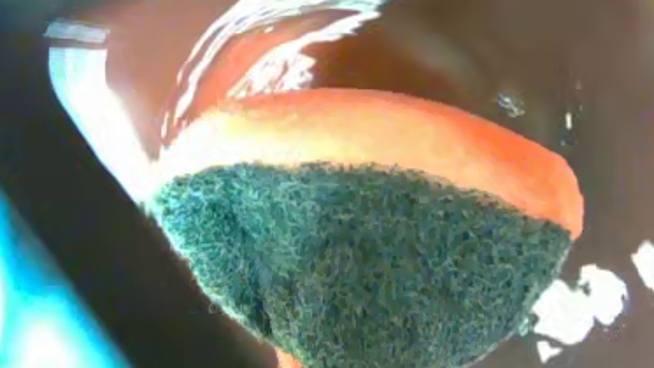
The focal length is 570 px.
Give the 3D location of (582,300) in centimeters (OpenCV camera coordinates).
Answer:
(6.9, 3.2, 15.1)

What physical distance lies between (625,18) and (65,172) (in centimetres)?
14.4

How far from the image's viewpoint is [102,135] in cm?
15.0

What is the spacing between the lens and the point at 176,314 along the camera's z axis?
0.542 ft

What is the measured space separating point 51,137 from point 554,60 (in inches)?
5.04

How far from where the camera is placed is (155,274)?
0.532 feet

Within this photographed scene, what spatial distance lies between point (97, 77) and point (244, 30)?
40mm

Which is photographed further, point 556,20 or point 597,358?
point 597,358

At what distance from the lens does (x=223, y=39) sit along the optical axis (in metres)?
0.138

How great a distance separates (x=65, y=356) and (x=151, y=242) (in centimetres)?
4.8

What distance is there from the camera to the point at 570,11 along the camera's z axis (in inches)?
4.96

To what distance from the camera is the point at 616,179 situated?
0.453ft

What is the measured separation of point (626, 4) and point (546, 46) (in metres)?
0.019

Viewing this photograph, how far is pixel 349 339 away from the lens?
7.5 centimetres

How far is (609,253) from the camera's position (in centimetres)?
14.5

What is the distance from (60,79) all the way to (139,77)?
0.021 m

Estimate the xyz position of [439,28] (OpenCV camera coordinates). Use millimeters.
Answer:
(26, -36, 132)

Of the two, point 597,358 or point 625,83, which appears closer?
point 625,83

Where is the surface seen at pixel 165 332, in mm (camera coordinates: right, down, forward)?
(-46, 43, 166)

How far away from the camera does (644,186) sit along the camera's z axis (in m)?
0.138
